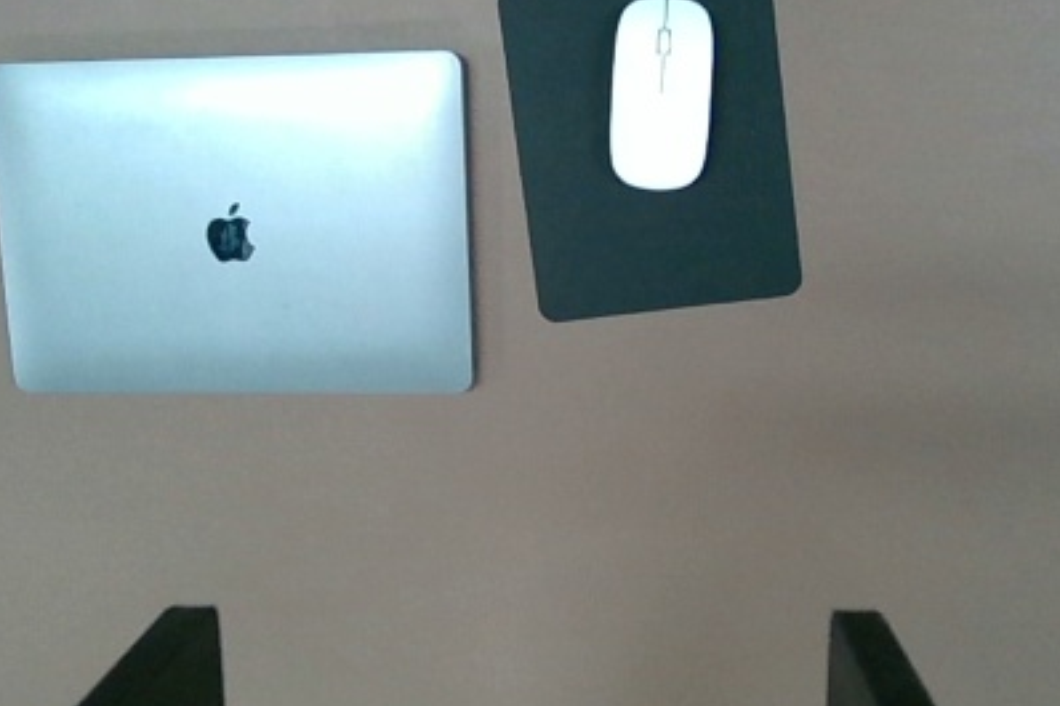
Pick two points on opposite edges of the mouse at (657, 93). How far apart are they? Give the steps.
True span ~ 5.8 cm
Edges: (611, 93), (709, 93)
Span in the image = 709 - 611 = 98 px
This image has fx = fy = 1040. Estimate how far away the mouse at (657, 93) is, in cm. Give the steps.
Depth = focal length * true span / span in the image = 1040 * 5.8 / 98 = 61.6 cm
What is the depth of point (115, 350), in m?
0.662
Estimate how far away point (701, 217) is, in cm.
63.4
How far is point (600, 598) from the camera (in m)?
0.673
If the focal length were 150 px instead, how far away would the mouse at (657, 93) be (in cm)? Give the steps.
Depth = focal length * true span / span in the image = 150 * 5.8 / 98 = 8.9 cm
